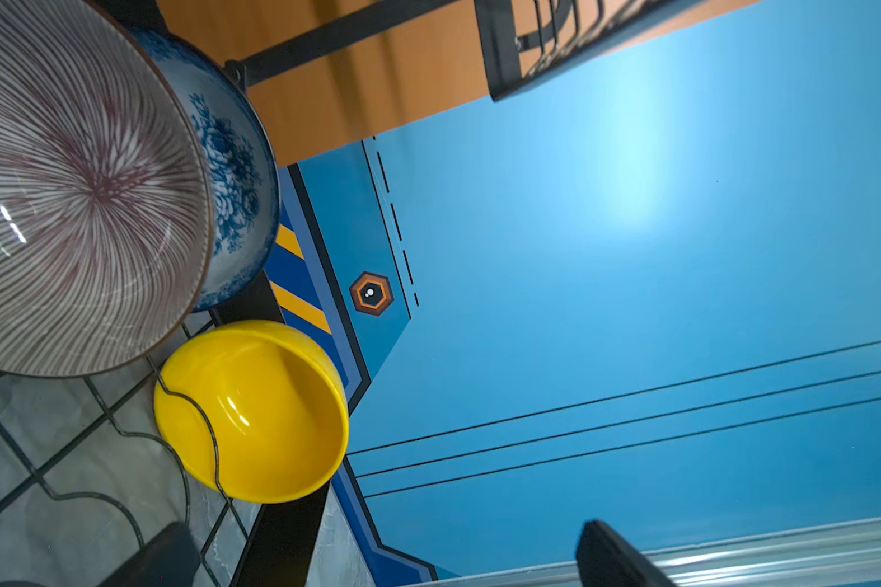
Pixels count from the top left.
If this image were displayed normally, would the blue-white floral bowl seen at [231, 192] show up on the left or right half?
Left.
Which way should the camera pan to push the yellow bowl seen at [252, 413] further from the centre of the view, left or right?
Right.
